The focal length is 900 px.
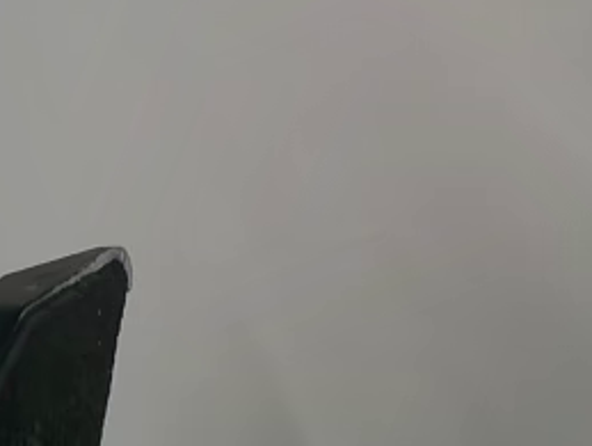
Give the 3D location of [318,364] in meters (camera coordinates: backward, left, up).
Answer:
(-0.159, -0.004, -0.025)

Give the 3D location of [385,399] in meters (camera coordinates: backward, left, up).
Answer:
(-0.155, -0.015, -0.030)

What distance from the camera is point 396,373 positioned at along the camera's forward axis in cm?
15.7

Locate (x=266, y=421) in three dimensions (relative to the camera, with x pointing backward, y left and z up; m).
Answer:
(-0.154, 0.005, -0.033)

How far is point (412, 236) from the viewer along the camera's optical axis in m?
0.172

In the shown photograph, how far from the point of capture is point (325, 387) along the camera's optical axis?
157mm

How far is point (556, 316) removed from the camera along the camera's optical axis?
158mm

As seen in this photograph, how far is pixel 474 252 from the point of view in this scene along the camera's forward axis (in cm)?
16.8

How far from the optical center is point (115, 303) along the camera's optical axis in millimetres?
98

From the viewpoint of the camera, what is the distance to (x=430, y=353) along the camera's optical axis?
0.159m

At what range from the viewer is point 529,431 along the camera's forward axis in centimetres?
14.8

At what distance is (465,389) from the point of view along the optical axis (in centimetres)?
15.4
